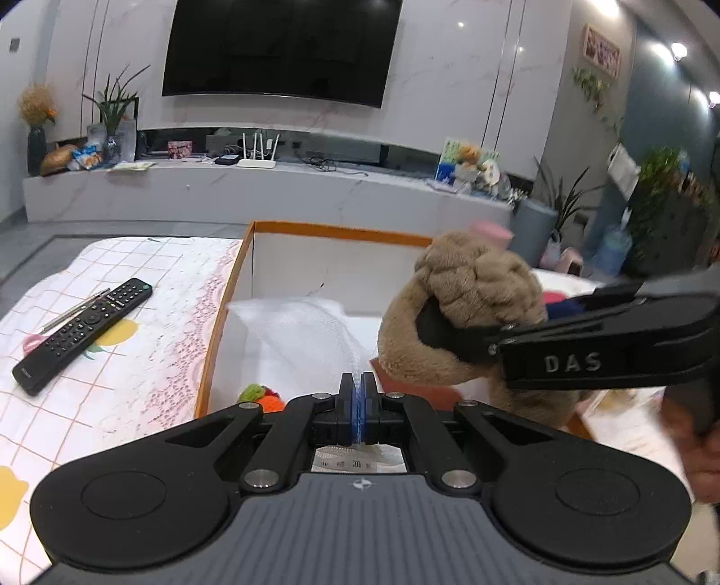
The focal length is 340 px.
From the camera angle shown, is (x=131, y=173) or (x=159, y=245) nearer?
(x=159, y=245)

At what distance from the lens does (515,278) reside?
16.2 cm

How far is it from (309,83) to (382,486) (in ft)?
5.816

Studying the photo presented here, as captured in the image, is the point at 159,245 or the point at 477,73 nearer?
the point at 159,245

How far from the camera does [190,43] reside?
1159 millimetres

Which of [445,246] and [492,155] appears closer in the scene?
[445,246]

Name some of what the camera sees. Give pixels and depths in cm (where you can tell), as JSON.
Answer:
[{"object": "checked cloth", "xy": [149, 359], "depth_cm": 29.3}, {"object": "small green-and-orange soft toy", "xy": [260, 398]}, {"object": "black remote control", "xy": [81, 335], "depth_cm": 27.1}, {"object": "white mesh bag", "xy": [297, 333]}]

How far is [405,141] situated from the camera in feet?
5.727

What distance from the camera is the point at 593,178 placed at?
1.961m

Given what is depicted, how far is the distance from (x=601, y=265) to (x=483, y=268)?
9.131ft

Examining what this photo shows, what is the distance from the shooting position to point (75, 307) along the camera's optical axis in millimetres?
316

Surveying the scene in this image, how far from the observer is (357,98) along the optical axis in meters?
1.491

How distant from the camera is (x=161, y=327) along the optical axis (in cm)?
33.7

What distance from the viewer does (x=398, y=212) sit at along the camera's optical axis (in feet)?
5.596

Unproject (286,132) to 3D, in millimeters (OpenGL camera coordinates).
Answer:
(-400, 911, -1630)

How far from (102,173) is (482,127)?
7.095 feet

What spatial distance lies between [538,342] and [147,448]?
0.122 metres

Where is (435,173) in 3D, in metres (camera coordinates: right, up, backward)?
(0.445, 0.763, -1.881)
